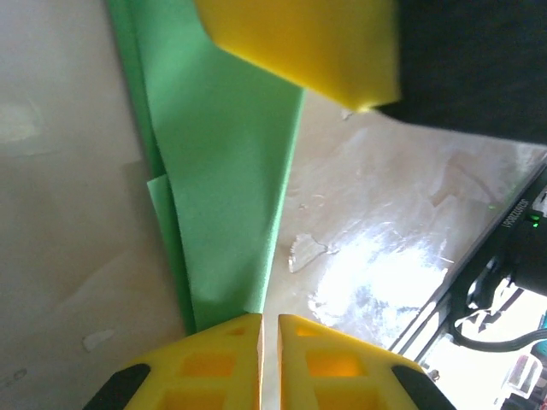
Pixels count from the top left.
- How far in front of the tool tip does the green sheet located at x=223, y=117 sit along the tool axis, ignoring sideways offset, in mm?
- Around 7 millimeters to go.
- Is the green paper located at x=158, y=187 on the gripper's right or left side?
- Left, I think.
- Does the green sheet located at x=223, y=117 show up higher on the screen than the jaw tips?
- Yes.
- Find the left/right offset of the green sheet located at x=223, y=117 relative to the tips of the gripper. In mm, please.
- 11 millimeters left, more or less.
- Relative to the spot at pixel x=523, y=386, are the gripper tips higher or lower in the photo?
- The gripper tips are higher in the photo.
